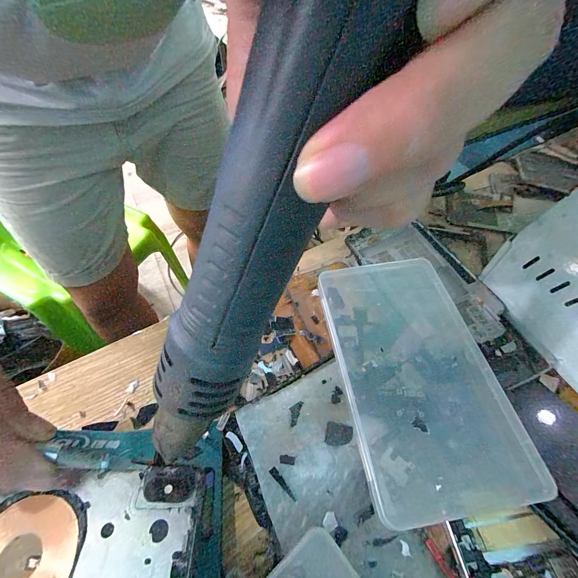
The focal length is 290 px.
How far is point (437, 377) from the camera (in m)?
0.204
